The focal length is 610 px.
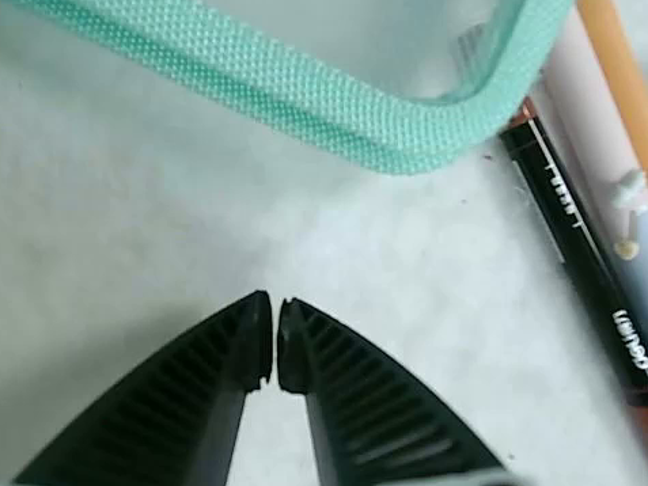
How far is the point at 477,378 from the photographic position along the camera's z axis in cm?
15.0

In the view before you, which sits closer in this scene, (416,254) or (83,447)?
(83,447)

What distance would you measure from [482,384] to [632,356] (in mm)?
35

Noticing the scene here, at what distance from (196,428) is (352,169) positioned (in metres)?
0.08

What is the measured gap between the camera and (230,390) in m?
0.11

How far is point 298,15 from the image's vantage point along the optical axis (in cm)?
14.7

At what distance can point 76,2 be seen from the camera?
113 mm

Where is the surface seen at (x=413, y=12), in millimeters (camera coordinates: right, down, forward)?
(22, -57, 152)

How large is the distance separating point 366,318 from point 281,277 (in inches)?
0.87

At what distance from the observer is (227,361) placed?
10.8 cm

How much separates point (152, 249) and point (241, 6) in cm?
6.1

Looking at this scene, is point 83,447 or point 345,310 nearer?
point 83,447

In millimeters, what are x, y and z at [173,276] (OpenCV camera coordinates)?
(-34, 7, 136)

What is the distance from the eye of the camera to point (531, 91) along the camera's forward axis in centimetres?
15.6

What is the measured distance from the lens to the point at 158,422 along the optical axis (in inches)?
3.66

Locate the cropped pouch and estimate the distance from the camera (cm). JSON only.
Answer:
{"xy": [268, 75], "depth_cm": 11.5}

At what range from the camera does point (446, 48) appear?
15.6cm
